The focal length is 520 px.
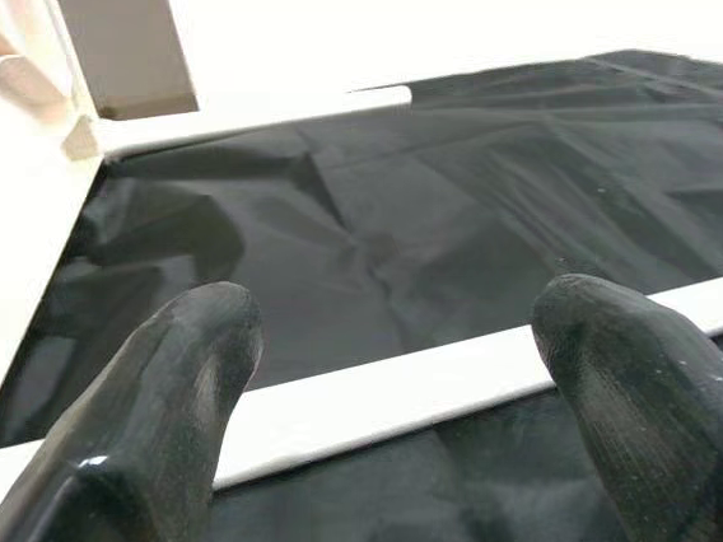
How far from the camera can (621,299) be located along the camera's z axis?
0.081 meters

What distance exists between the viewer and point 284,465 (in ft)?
0.688

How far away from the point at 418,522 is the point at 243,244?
0.827 ft

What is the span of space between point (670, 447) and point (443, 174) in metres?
0.426

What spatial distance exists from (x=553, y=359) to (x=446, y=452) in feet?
0.424

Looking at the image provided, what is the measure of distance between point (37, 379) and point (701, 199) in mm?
470

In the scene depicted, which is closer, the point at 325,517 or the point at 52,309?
the point at 325,517

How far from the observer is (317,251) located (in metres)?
0.371

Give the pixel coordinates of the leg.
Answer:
(377, 392)

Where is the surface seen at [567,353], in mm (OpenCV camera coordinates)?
(36, 14, 90)

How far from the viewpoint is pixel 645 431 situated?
0.224ft

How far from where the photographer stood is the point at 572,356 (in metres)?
0.089

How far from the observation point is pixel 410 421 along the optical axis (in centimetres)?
22.0

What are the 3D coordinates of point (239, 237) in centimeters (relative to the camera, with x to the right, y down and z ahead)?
(-9.3, -2.6, 39.8)

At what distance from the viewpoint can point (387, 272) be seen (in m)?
0.339

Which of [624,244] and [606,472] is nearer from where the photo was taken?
[606,472]

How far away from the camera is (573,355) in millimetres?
88

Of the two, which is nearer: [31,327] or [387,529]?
[387,529]
